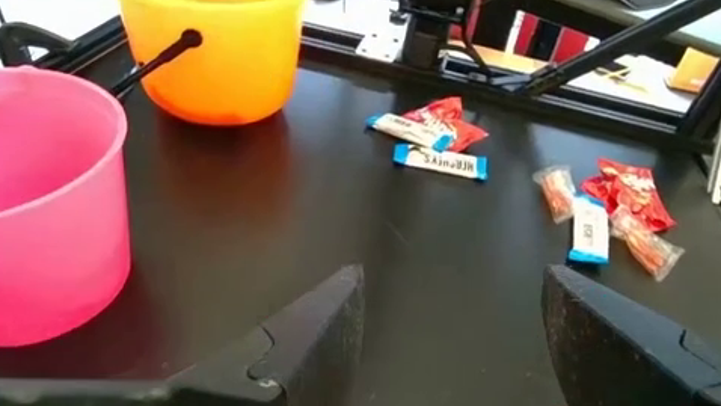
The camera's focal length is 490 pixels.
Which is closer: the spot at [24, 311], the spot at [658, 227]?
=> the spot at [24, 311]
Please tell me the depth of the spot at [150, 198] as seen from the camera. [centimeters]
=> 41.6 centimeters
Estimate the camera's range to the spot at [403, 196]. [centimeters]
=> 45.3 centimeters
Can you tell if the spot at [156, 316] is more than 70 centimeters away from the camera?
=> nope
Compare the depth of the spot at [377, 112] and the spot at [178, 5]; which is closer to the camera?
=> the spot at [178, 5]
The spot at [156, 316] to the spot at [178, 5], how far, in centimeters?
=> 23.6 centimeters
